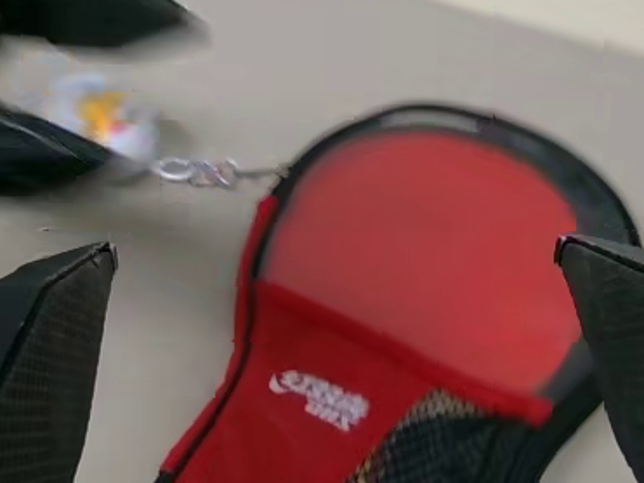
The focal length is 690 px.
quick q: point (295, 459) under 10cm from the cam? No.
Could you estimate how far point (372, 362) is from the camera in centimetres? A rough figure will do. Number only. 29
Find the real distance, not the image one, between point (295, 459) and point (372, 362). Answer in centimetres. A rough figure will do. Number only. 5
